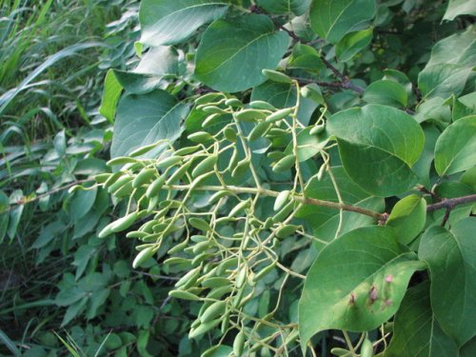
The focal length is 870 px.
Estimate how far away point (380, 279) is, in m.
0.414
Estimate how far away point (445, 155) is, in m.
0.464
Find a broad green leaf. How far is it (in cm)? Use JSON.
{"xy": [355, 283], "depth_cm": 41.4}
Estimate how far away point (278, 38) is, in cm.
54.0
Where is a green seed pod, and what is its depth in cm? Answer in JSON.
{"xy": [250, 115], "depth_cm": 43.1}
